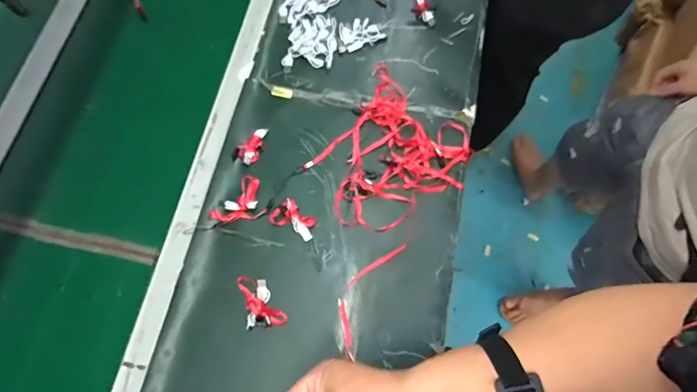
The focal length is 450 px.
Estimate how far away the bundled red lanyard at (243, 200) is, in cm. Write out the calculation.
Edge pixels: (259, 179), (217, 223)
Real size ~ 9.6 cm
Size in pixels = sqrt((259 - 217)**2 + (223 - 179)**2) = 61 px
Depth = focal length * real size / size in pixels = 450 * 9.6 / 61 = 70.8 cm
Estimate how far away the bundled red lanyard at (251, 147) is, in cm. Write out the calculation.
Edge pixels: (236, 156), (268, 129)
Real size ~ 6.9 cm
Size in pixels = sqrt((268 - 236)**2 + (156 - 129)**2) = 42 px
Depth = focal length * real size / size in pixels = 450 * 6.9 / 42 = 73.9 cm
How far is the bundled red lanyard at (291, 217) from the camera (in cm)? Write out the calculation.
Edge pixels: (269, 215), (312, 238)
Real size ~ 7.8 cm
Size in pixels = sqrt((312 - 269)**2 + (238 - 215)**2) = 49 px
Depth = focal length * real size / size in pixels = 450 * 7.8 / 49 = 71.6 cm
